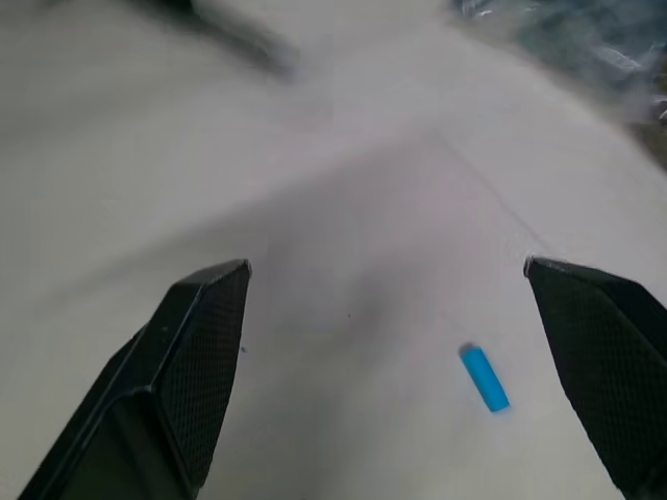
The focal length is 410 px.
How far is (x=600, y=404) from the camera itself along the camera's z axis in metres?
0.073

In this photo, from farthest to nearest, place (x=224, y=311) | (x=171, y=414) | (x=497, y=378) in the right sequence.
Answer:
(x=497, y=378)
(x=224, y=311)
(x=171, y=414)

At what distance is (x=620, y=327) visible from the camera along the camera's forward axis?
0.221 feet

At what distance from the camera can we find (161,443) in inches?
2.41

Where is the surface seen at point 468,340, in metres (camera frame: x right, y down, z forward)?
(0.077, 0.049, 0.224)

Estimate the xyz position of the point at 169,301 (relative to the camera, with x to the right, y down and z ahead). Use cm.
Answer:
(-2.8, 0.9, 7.2)

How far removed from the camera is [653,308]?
0.068m

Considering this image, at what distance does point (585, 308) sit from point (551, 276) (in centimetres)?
1.4

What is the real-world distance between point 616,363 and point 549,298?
25 mm

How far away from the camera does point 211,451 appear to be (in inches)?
2.91

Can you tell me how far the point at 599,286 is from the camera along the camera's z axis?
0.074 m

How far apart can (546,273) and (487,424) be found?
126mm

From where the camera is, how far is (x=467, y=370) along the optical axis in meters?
0.213

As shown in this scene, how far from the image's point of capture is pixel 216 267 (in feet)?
0.322

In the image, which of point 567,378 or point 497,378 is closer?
point 567,378

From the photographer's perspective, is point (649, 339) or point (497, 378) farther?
point (497, 378)

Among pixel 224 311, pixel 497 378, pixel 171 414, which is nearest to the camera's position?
pixel 171 414

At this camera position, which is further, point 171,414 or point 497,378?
point 497,378

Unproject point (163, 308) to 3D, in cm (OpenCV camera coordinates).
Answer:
(-2.8, 1.0, 7.1)

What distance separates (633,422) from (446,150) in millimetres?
289

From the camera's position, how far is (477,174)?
324 mm

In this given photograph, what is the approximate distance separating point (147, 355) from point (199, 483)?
2.5 centimetres
